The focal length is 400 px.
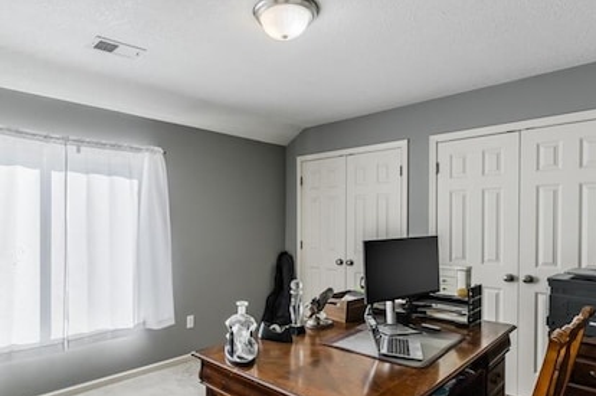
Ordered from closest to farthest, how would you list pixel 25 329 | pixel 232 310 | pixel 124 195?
1. pixel 25 329
2. pixel 124 195
3. pixel 232 310

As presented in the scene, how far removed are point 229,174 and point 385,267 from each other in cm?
255

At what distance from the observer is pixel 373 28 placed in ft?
7.69

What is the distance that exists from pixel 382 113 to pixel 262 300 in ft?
7.76

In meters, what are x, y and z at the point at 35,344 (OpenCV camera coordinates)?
(-1.93, 1.08, 2.71)

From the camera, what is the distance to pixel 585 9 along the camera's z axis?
2.26 meters

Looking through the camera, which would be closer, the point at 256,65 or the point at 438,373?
the point at 438,373

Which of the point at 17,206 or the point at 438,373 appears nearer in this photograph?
the point at 438,373

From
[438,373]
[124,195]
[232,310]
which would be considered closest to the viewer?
[438,373]

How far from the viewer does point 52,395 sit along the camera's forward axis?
2800 mm

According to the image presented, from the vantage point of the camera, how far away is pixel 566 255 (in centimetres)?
300

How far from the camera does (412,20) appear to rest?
229 centimetres

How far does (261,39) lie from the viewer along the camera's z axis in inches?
96.3

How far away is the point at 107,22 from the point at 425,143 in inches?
106

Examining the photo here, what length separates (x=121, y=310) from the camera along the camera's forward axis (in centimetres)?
319

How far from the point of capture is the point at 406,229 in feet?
12.4

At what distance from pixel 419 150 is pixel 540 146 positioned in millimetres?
913

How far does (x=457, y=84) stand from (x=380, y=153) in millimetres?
925

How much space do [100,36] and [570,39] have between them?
2.79 meters

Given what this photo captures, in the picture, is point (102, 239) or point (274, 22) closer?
point (274, 22)

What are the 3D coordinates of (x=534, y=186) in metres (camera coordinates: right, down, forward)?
(1.74, -0.07, 3.15)

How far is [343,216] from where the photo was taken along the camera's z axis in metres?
4.24

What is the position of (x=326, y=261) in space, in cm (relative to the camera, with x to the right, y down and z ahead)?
(29, 70, 437)
